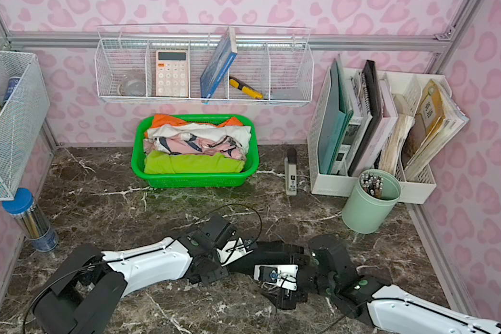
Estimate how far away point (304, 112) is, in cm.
118.4
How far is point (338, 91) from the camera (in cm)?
92.1
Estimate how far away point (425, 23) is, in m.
0.95
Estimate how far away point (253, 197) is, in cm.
109.7
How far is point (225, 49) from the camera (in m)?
0.89
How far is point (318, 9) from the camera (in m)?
0.93
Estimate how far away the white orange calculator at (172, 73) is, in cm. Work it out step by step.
Actual size ≈ 12.9 cm
Endpoints: (172, 49), (172, 97)
Size in pixels = 97 − 49 = 48 px
Focal length ≈ 360 px
Distance = focal length × actual size / size in pixels = 360 × 12.9 / 48 = 96.8 cm
